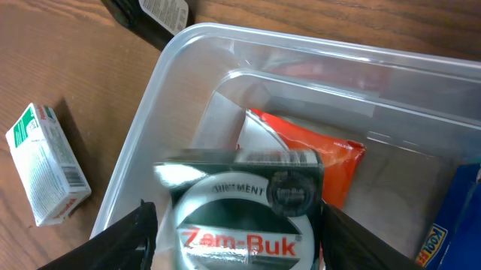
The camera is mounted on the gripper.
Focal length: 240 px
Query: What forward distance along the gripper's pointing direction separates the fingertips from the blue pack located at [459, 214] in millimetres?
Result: 14 millimetres
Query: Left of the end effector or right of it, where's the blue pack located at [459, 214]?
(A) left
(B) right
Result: (B)
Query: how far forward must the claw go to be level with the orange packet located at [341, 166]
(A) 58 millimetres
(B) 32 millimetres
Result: (B)
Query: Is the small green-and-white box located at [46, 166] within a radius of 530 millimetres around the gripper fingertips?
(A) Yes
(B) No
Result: (A)
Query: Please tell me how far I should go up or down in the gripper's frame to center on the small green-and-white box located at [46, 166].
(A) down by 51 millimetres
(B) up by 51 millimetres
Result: (A)
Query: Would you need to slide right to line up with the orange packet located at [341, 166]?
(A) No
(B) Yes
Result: (B)
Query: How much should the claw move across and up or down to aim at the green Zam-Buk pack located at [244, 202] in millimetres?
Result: right by 2 millimetres; up by 14 millimetres
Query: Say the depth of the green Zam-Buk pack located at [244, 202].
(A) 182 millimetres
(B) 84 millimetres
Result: (B)
